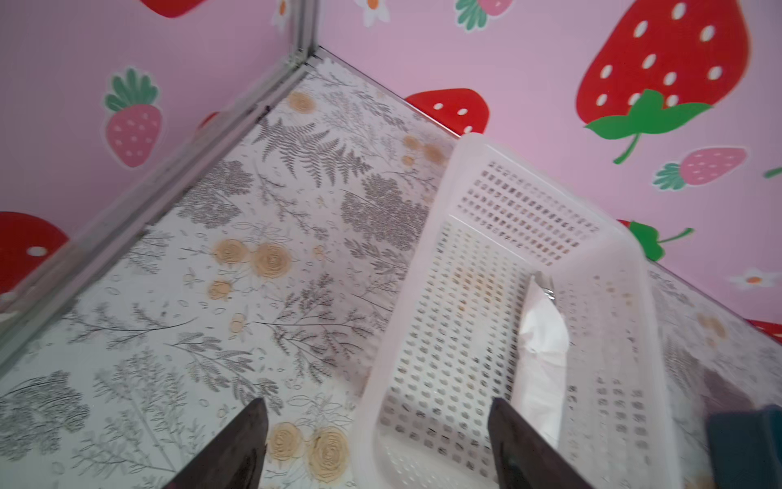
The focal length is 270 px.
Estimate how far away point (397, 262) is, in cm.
33.6
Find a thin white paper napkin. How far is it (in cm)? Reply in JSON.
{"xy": [544, 338], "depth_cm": 31.9}
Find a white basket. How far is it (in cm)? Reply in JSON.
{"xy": [506, 228], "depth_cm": 39.6}
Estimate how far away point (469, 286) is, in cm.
35.9
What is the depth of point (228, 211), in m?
0.30
